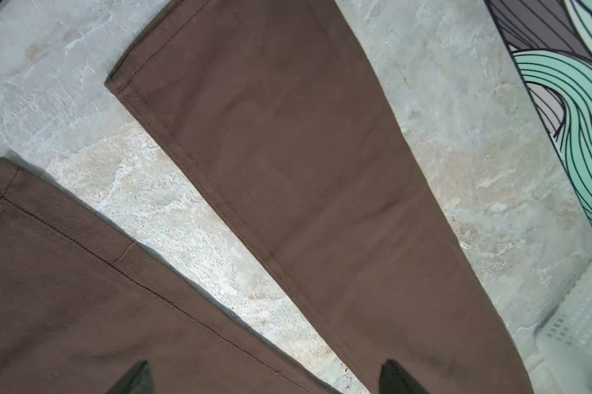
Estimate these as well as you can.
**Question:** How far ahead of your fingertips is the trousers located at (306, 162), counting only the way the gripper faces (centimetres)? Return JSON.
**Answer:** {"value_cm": 24.2}

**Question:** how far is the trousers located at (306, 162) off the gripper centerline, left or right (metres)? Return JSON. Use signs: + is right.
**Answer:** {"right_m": 0.047}

